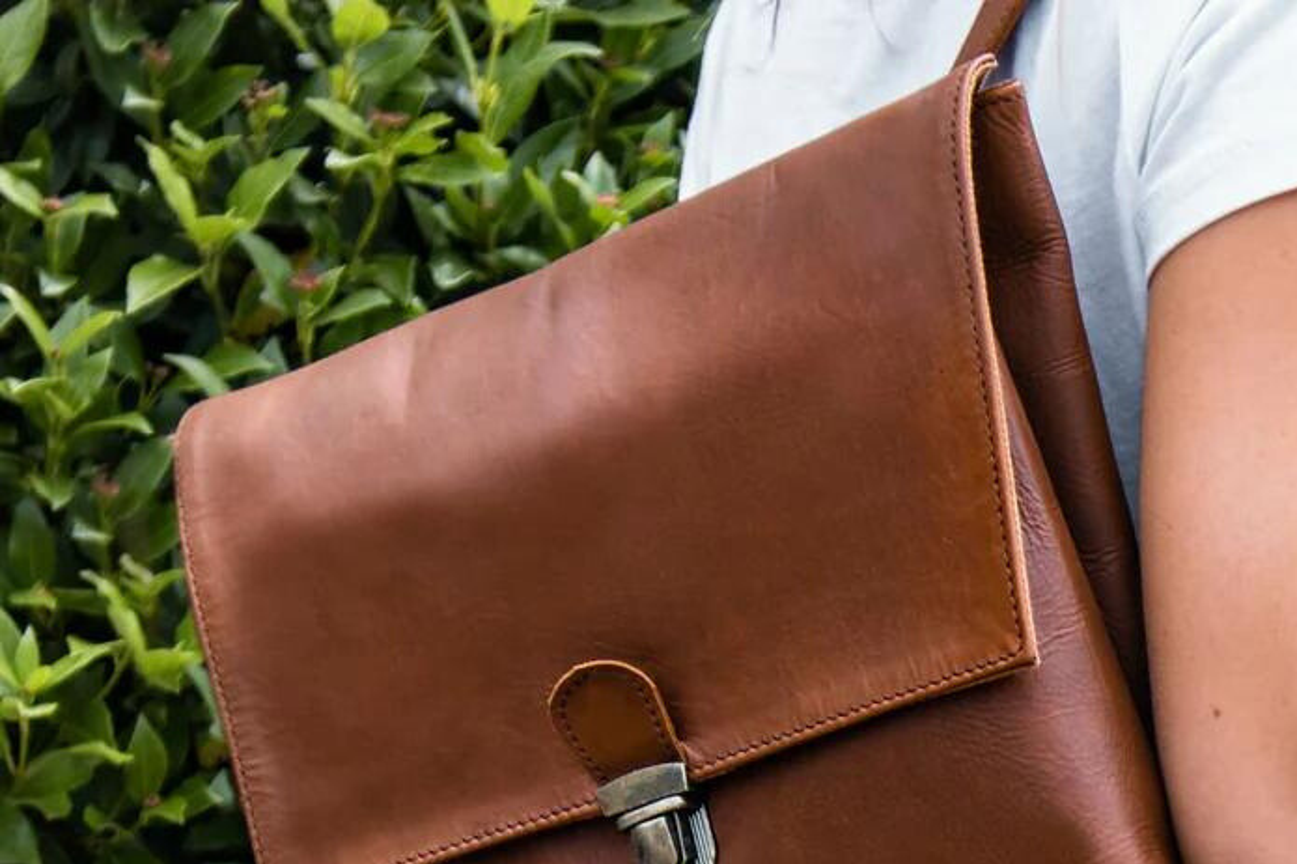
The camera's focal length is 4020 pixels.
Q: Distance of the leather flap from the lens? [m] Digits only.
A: 1.30
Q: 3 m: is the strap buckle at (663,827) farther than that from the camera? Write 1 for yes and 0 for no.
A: 0
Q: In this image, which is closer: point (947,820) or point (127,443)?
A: point (947,820)
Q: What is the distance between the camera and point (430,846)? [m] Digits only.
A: 1.34
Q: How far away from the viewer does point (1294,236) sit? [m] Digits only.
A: 1.22
